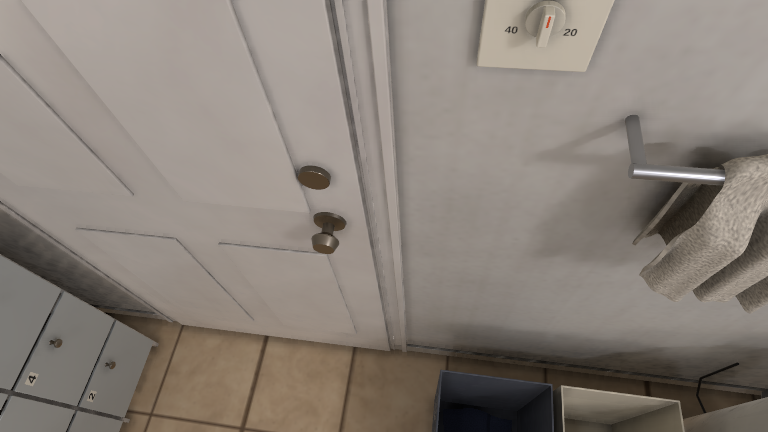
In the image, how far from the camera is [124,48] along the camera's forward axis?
566 mm

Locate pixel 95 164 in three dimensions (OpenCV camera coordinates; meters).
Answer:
(-0.499, -0.089, 0.816)

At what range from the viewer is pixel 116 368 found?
4.988ft

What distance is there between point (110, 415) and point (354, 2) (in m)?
1.60

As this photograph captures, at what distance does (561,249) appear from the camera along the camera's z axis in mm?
904

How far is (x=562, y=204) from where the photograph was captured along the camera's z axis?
771 mm

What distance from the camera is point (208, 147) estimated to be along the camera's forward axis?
28.44 inches

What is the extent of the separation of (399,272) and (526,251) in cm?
28.9

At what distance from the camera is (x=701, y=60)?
0.50m

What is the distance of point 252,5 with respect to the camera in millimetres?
494

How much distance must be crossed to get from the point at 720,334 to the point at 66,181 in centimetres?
150.0

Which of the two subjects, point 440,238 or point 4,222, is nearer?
point 440,238

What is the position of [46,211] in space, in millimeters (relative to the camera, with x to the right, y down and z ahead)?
(-742, -10, 1037)

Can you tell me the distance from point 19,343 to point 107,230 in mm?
384

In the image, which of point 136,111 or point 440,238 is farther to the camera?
point 440,238

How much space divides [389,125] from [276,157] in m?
0.19

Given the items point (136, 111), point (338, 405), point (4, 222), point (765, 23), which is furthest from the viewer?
point (338, 405)

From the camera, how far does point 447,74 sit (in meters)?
0.57

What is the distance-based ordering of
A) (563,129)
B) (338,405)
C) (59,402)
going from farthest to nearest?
(338,405) > (59,402) > (563,129)

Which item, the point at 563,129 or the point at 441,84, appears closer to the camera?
the point at 441,84

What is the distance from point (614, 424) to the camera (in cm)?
151.0

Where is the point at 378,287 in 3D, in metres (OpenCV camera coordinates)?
(-0.014, 0.176, 1.159)

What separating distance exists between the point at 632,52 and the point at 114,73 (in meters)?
0.62
